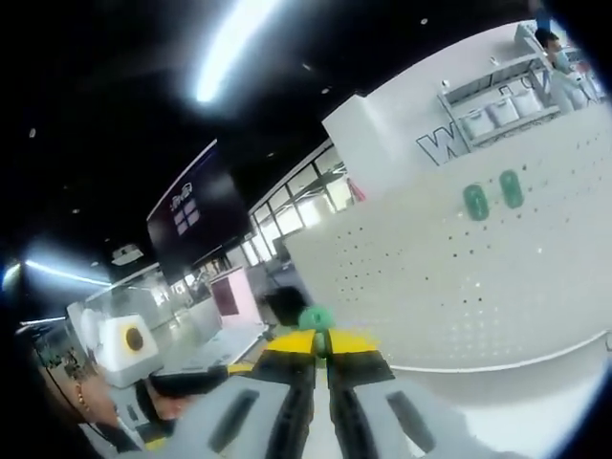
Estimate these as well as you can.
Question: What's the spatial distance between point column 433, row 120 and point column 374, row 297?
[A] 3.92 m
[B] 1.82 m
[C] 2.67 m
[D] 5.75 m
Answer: [C] 2.67 m

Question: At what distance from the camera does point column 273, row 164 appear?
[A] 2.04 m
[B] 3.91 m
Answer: [B] 3.91 m

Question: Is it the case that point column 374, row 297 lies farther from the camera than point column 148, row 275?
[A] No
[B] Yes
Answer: [A] No

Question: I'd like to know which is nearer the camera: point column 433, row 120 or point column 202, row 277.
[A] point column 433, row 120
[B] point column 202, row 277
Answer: [A] point column 433, row 120

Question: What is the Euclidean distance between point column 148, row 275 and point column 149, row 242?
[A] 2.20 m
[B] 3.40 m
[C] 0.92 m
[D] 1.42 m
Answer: [D] 1.42 m

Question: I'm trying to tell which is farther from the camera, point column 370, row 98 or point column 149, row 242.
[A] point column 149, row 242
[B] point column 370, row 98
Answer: [A] point column 149, row 242

